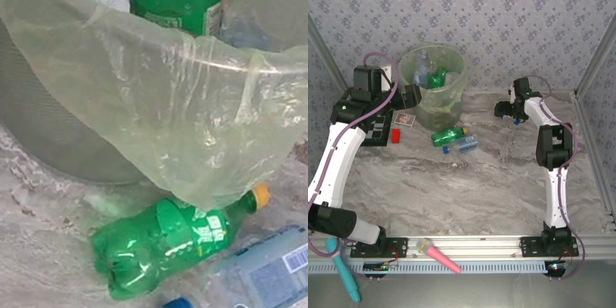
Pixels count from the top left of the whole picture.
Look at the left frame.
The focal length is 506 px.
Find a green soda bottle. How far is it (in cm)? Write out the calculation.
Location: (169, 239)
Edges: (160, 199), (190, 267)
Apparent size = sqrt((190 - 160)**2 + (267 - 199)**2) = 74 px
Real size ~ 5.8 cm
Depth = focal length * real size / apparent size = 506 * 5.8 / 74 = 39.7 cm
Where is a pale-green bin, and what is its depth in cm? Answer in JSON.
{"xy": [266, 108], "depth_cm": 19.8}
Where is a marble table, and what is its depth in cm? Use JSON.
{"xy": [9, 198], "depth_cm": 42.2}
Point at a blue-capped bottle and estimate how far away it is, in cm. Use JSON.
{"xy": [259, 281], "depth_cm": 40.0}
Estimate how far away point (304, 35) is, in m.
0.315
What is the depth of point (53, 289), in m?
0.402
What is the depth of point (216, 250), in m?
0.411
